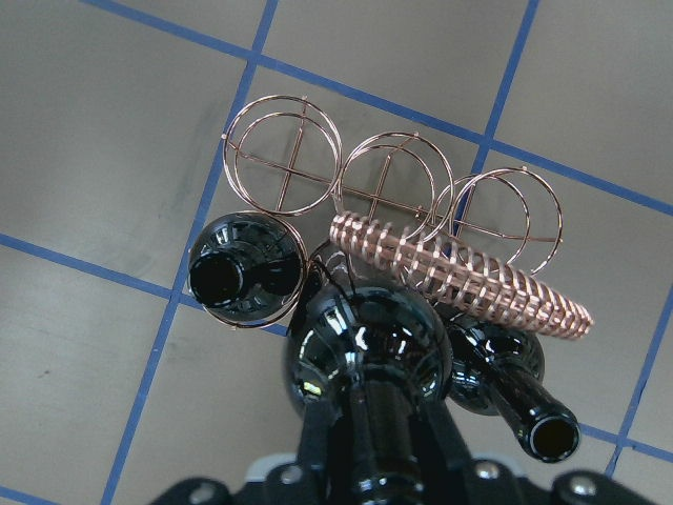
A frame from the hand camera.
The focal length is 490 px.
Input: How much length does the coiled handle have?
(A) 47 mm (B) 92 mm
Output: (B)
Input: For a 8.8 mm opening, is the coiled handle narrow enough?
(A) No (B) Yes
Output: (A)
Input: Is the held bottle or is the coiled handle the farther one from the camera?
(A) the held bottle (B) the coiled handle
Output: (A)
